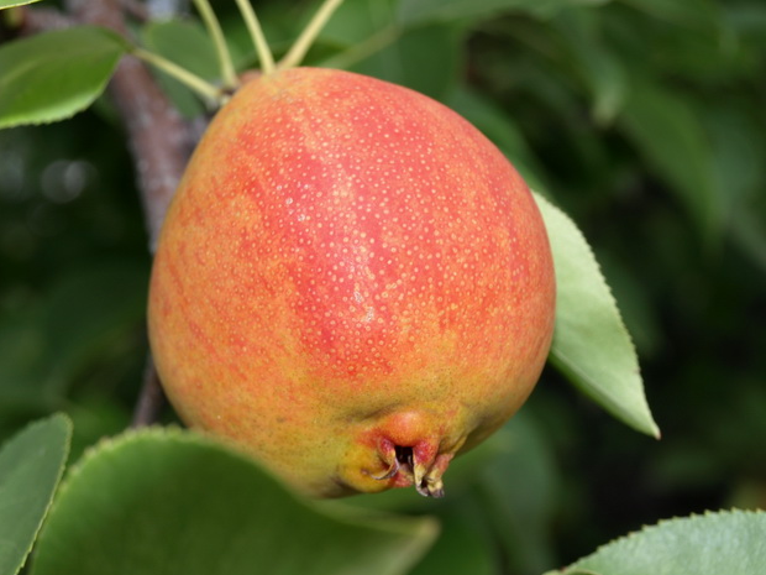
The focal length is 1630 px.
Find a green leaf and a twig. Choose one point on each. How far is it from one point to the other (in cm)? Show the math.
Green leaf: at (592, 328), depth: about 28.2 cm
Twig: at (145, 139), depth: about 32.6 cm
Offset across the image: about 8.9 cm
Depth offset = 32.6 - 28.2 = 4.4 cm
Distance = sqrt(offset across the image^2 + depth offset^2) = sqrt(8.9^2 + 4.4^2) = 9.9 cm
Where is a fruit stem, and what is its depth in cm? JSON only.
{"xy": [318, 24], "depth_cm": 31.0}
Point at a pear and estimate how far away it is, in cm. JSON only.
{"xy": [349, 283], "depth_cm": 24.2}
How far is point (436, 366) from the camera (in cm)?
24.4
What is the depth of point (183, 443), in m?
0.199
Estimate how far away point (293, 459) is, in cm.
25.6
